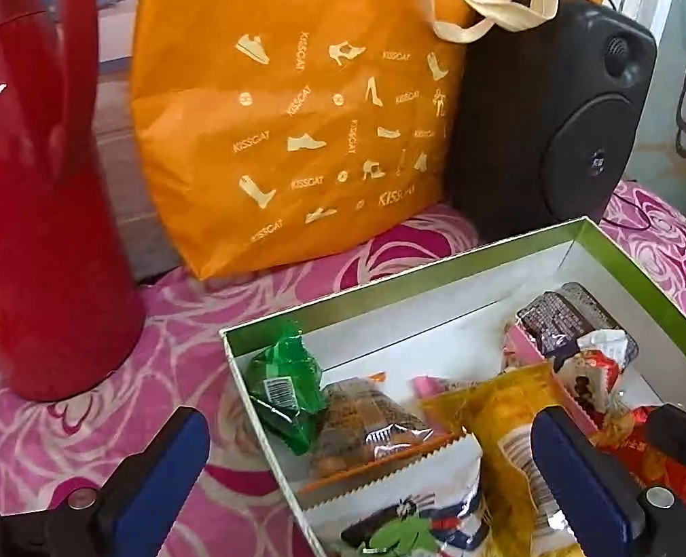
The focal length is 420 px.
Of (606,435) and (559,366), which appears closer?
(606,435)

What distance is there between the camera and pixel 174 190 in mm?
214

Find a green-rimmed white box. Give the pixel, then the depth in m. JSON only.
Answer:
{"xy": [403, 277], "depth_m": 0.227}

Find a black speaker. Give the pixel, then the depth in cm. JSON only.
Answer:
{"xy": [552, 114], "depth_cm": 24.5}

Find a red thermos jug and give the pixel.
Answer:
(9, 196)

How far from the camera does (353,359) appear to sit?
0.263 metres

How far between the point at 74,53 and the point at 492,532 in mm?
264

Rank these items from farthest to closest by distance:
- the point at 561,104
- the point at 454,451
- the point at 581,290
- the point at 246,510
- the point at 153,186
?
the point at 581,290 → the point at 561,104 → the point at 153,186 → the point at 246,510 → the point at 454,451

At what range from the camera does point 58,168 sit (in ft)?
0.568

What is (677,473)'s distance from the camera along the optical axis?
0.421 ft

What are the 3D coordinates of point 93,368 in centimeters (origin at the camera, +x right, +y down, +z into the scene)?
(-16.6, 5.7, 23.7)

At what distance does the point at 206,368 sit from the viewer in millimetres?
250

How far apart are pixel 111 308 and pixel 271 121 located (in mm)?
158

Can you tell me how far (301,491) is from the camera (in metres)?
0.162

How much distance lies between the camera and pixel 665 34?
388 mm

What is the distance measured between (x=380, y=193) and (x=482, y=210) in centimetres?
9.8

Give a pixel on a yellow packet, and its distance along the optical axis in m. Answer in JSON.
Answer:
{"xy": [511, 427], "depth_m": 0.147}

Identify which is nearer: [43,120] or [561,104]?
[43,120]

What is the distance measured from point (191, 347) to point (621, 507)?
0.255 m

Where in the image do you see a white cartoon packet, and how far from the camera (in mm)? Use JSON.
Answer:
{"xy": [423, 549], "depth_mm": 131}

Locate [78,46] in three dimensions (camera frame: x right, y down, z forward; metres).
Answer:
(-0.115, -0.100, 0.133)

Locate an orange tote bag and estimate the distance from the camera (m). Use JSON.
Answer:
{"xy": [301, 87], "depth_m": 0.233}

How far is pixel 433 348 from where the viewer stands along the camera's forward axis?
0.274m
